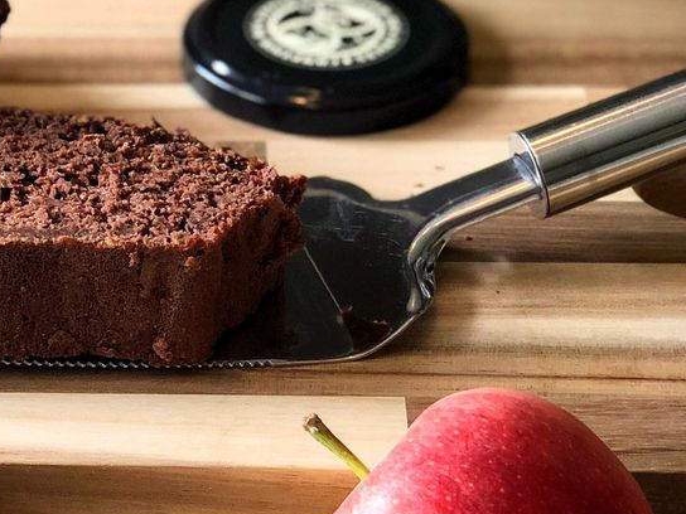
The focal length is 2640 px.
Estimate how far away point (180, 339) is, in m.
0.58
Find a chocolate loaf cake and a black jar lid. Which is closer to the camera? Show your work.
Chocolate loaf cake: at (10, 239), depth ≈ 57.4 cm
Black jar lid: at (327, 51), depth ≈ 65.9 cm
Depths: 57.4 < 65.9
Closer: chocolate loaf cake
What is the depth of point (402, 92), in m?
0.65
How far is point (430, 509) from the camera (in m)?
0.52
